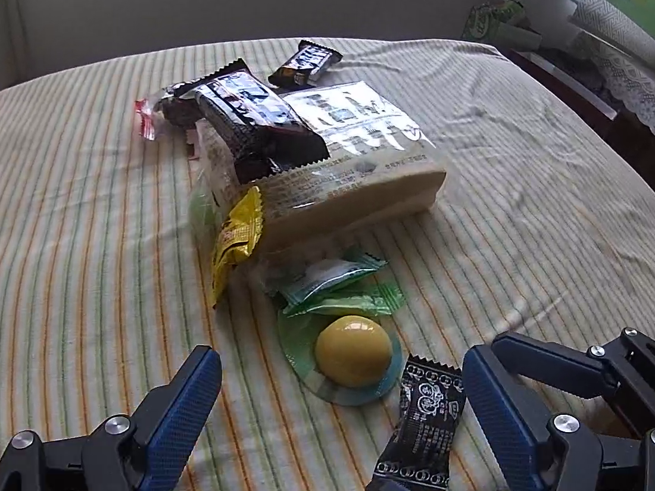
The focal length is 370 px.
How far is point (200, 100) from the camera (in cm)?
14.6
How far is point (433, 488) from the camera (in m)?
0.109
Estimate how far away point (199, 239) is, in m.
0.160
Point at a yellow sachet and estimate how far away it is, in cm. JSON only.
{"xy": [239, 235], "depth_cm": 12.1}
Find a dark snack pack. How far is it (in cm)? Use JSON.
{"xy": [414, 458], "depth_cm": 11.2}
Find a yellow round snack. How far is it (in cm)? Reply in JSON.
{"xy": [351, 350], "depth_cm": 12.6}
